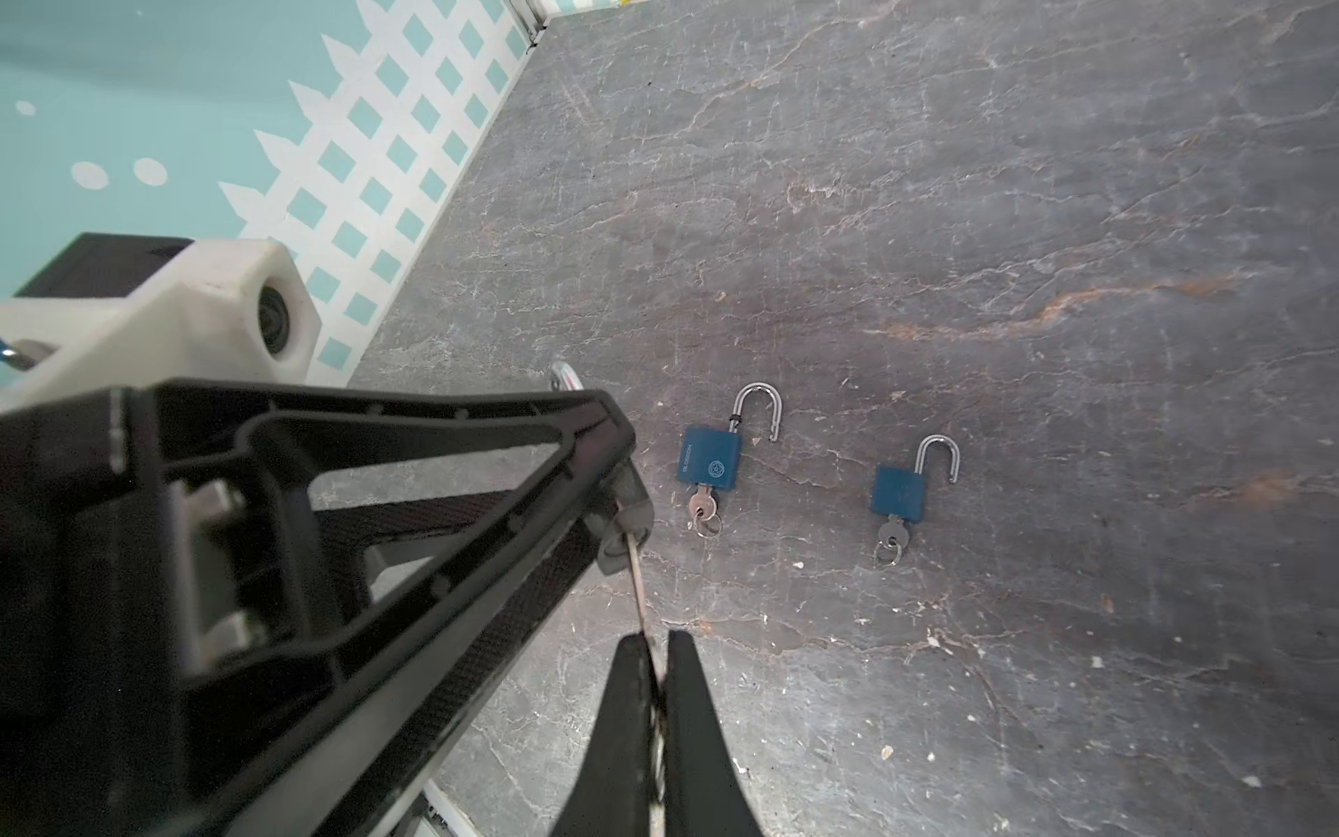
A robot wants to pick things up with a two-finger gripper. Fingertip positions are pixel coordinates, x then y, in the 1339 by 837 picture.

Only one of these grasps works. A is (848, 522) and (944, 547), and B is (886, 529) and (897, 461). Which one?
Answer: B

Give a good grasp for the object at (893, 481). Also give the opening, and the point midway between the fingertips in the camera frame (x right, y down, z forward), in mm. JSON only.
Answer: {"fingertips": [[854, 488], [948, 506]], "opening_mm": 47, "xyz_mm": [135, 50, 263]}

